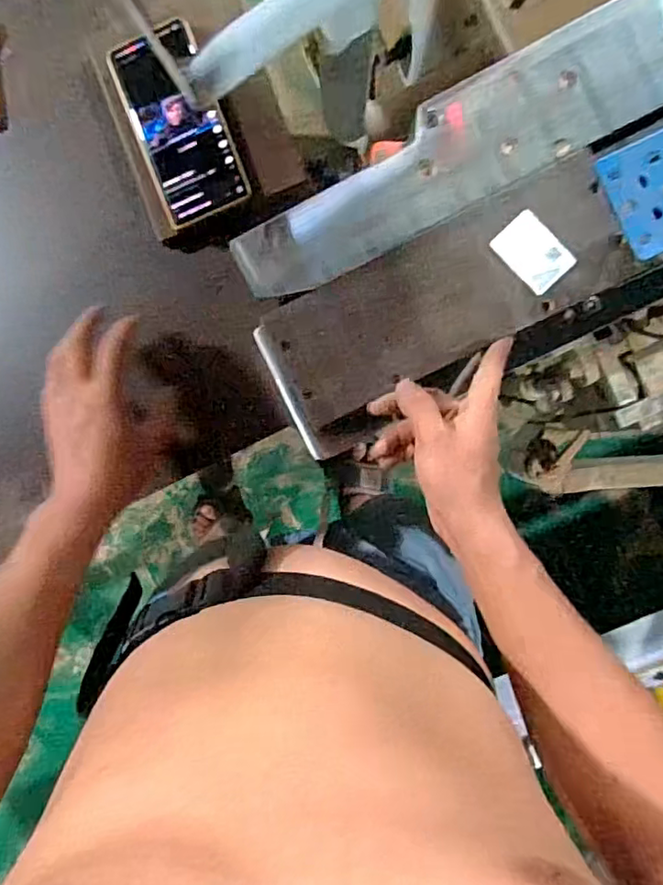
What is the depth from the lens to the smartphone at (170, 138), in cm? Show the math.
Edges: (140, 38), (215, 216)
Real size parallel to the image plane ≈ 16.9 cm
Size in the image = sqrt((215 - 140)^2 + (216 - 38)^2) = 193 px
Focal length ≈ 590 px
Distance = focal length * real size / size in the image = 590 * 16.9 / 193 = 51.7 cm
